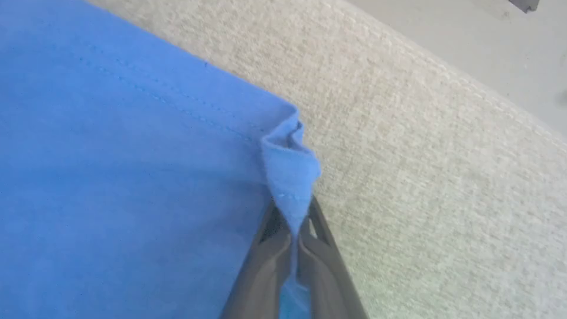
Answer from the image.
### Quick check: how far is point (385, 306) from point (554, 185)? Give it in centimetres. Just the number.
10.5

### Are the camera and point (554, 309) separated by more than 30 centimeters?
nope

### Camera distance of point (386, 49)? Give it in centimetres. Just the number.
13.7

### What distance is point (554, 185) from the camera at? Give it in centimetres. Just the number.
13.8

